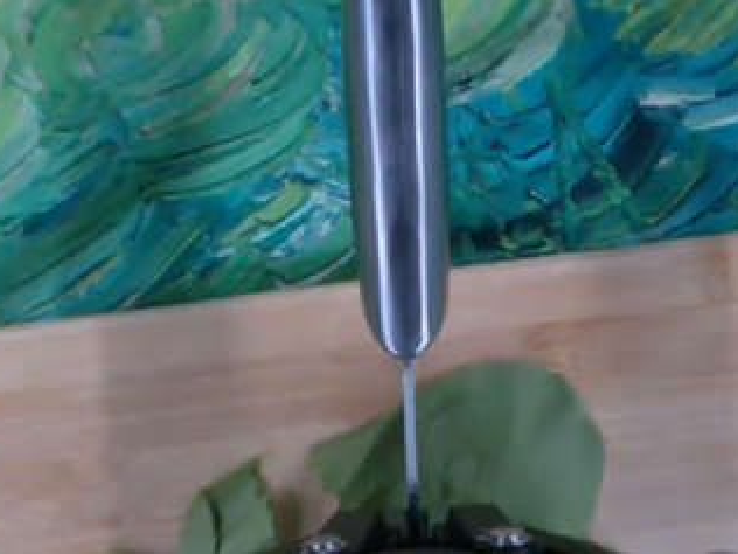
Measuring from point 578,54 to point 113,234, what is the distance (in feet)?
0.463

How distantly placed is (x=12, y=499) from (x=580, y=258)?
6.47 inches

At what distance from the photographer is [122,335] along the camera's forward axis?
11.34 inches

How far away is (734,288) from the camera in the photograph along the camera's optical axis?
282 mm

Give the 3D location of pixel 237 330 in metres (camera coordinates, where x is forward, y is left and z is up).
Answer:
(0.287, 0.036, -0.014)

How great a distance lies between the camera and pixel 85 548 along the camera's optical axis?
28.6cm

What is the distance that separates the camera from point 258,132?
0.988ft

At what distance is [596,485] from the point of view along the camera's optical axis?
0.276 metres

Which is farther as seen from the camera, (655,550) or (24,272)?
(24,272)

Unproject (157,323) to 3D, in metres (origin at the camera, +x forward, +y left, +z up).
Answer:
(0.288, 0.057, -0.012)

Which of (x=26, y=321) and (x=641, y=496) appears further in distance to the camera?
(x=26, y=321)

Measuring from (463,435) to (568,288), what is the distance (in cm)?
4.9

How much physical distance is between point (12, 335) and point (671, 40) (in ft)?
0.656

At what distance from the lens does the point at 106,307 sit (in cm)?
30.1

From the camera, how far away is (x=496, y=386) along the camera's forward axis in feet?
0.921

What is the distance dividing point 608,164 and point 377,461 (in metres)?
0.106

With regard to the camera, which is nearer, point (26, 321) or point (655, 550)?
point (655, 550)

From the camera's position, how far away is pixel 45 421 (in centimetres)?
28.8

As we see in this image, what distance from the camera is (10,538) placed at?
28.6cm

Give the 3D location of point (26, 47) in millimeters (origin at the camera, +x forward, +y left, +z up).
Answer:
(304, 97, 65)

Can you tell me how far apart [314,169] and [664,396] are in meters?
0.115
